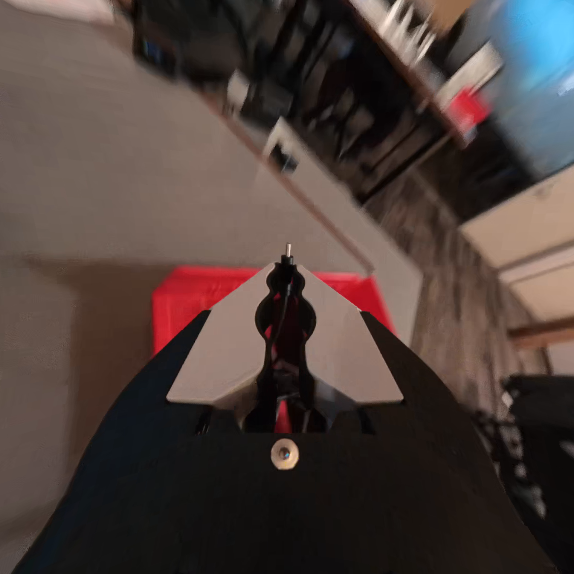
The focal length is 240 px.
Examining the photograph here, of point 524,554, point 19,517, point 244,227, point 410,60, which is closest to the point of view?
point 524,554

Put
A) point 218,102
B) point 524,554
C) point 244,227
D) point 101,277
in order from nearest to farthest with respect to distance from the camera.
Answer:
point 524,554 → point 101,277 → point 244,227 → point 218,102

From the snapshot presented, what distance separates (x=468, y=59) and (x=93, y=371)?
9.178 ft

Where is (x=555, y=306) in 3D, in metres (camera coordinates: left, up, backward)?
(-4.033, -0.299, -3.620)

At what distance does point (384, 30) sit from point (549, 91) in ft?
8.68

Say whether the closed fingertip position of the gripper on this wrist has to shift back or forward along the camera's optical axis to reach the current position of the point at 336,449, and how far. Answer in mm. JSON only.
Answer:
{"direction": "back", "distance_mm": 103}

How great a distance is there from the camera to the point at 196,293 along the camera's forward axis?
260mm

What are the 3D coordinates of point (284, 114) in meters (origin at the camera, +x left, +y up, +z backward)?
(0.005, 0.364, -0.508)

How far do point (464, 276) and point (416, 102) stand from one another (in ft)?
7.49

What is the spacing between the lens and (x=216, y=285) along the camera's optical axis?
0.26m

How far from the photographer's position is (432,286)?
2.30 m

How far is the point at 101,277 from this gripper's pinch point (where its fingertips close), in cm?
23.6

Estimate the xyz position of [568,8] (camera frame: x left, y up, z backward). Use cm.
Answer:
(-247.9, 244.8, -211.9)

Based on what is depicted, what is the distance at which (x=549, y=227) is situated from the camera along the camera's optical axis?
3.08m

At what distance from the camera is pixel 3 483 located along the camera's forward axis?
181mm

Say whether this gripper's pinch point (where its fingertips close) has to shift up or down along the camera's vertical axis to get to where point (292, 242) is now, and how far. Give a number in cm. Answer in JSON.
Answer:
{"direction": "up", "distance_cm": 7.2}

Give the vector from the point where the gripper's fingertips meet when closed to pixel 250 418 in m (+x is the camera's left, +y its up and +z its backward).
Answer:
(0.040, -0.160, -0.116)

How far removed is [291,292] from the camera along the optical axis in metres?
0.15

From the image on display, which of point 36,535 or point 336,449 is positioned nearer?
point 336,449

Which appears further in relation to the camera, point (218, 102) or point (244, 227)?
point (218, 102)

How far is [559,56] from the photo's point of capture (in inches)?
90.28

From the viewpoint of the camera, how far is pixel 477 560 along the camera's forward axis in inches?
1.48

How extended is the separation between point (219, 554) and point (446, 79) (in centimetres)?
279.5

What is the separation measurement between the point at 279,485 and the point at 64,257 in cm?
32.3

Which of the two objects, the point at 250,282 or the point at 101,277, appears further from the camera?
the point at 101,277

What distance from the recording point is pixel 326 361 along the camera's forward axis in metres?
0.07

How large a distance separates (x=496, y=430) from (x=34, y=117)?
92.68 inches
